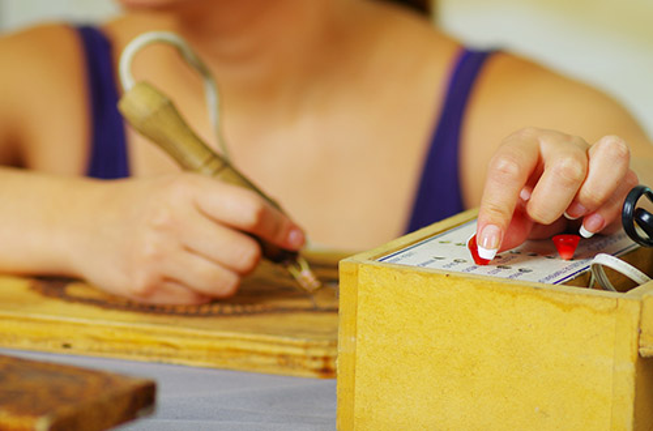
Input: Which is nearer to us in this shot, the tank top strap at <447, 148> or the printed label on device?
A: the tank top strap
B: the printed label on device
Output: B
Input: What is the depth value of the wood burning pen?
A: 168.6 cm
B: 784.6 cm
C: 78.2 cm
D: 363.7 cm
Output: C
